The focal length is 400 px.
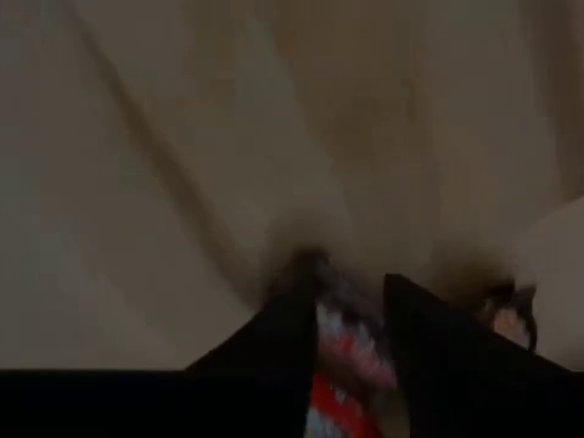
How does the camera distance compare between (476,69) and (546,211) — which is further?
(546,211)

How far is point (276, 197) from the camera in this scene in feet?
0.463

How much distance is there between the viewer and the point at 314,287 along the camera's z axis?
156 mm

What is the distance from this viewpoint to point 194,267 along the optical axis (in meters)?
0.151

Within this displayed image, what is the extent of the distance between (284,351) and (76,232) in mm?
108

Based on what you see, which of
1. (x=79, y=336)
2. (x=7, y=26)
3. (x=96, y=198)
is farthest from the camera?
(x=79, y=336)

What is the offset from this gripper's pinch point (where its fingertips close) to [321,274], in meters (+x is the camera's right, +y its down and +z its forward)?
(-0.005, 0.003, 0.048)

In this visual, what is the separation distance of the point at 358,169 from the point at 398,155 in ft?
0.049

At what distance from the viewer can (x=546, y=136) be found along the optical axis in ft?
0.456

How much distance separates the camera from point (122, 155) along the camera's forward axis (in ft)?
0.430

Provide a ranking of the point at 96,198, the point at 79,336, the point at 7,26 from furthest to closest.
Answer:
the point at 79,336 > the point at 96,198 > the point at 7,26

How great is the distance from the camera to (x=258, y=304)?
6.32 inches

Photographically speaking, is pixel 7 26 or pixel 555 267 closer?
pixel 7 26

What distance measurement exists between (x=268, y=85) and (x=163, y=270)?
7.8 centimetres

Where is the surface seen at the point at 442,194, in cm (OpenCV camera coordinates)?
(5.7, -0.9, 14.6)

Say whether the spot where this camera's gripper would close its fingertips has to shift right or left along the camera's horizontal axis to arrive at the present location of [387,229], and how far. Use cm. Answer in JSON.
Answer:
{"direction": "right", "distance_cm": 1.9}

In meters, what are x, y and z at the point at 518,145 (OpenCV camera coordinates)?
(0.083, -0.027, 0.140)

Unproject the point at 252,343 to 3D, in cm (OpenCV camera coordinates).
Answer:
(-0.6, 2.1, 6.6)

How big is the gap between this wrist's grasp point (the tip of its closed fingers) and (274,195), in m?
0.049

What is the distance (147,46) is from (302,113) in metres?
0.049

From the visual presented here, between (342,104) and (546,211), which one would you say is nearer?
(342,104)

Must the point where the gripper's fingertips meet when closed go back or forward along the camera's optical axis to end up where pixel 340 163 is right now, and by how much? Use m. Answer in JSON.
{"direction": "forward", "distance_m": 0.029}

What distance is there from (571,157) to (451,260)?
0.059 metres

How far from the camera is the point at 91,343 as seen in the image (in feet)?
0.534

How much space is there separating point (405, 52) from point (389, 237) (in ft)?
0.218

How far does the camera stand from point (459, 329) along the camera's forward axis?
0.070 m

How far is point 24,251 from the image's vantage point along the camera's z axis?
0.143 meters
